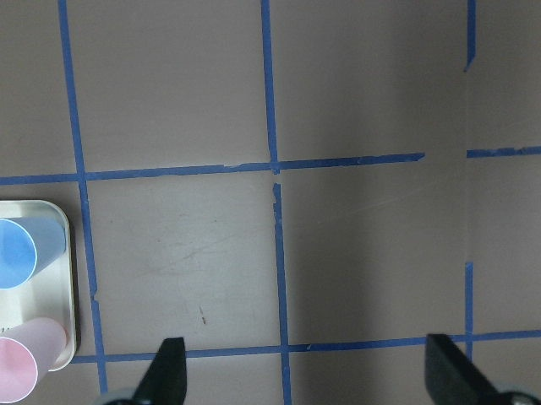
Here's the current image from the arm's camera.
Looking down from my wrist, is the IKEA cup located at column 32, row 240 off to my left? yes
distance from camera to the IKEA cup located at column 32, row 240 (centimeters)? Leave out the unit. 40.9
